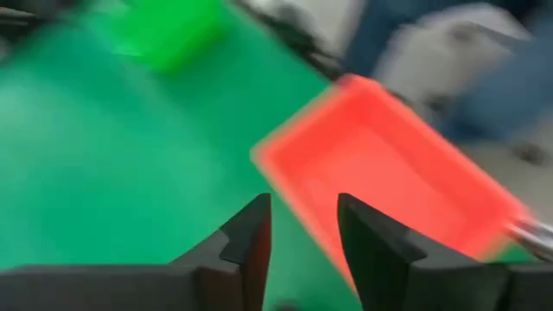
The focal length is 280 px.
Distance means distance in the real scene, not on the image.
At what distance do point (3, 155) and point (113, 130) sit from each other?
193mm

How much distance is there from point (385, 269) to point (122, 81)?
0.48 meters

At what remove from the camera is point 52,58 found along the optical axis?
50.6 centimetres

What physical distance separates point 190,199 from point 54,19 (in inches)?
21.04

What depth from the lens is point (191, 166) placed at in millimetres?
345

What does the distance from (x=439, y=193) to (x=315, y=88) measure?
0.608 ft

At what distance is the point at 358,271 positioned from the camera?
0.08 m

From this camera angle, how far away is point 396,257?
0.202 feet

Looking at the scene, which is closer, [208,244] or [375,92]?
[208,244]

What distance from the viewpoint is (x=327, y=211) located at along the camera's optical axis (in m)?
0.26

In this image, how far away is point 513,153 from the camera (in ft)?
2.88

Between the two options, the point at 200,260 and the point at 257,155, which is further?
the point at 257,155

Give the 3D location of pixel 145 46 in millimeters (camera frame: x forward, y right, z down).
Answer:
(360, -173, -146)

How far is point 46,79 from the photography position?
484 mm

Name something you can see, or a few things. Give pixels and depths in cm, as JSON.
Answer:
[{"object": "red-orange basket", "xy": [389, 164], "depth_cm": 26.3}]

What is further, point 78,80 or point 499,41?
point 499,41

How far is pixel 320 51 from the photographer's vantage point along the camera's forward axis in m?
0.36

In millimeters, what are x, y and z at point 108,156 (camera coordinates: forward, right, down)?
(380, -234, -3)
